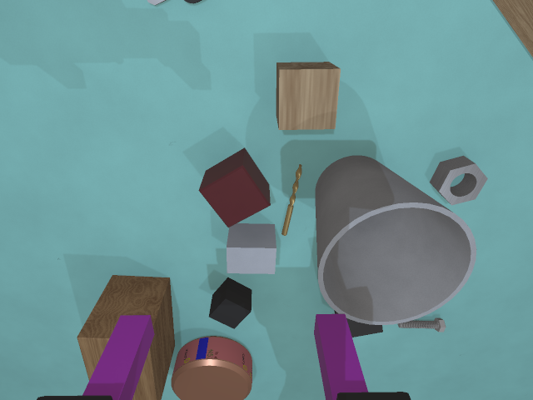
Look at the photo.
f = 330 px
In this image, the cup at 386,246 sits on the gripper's right.
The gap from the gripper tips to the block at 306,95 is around 13.8 cm.
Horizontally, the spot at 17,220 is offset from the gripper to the left.
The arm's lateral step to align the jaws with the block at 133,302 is 9.9 cm left.
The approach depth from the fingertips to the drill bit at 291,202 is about 14.7 cm.
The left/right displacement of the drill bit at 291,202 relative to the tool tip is 3.7 cm right.
